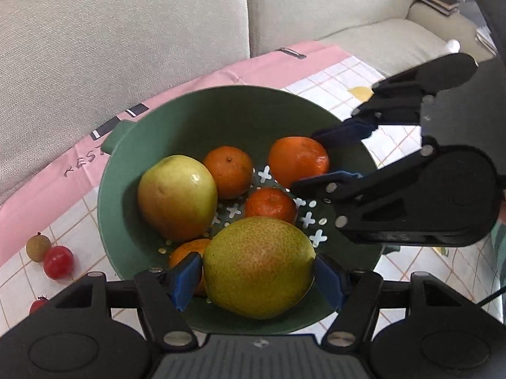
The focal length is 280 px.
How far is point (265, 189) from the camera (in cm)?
22.3
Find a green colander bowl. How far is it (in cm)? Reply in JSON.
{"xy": [199, 111], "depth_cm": 22.4}
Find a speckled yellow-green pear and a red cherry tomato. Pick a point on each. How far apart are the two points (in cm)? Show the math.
Speckled yellow-green pear: pixel (259, 263), depth ≈ 12.8 cm
Red cherry tomato: pixel (58, 261), depth ≈ 18.2 cm
Gap in the image plane ≈ 17.0 cm
Depth gap = 18.2 − 12.8 = 5.4 cm
Total distance = √(gap in the image plane² + depth gap²) = √(17.0² + 5.4²) = 17.8 cm
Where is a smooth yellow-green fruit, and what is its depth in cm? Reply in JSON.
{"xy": [177, 196], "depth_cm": 18.7}
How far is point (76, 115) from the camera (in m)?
0.285
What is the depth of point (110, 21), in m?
0.252
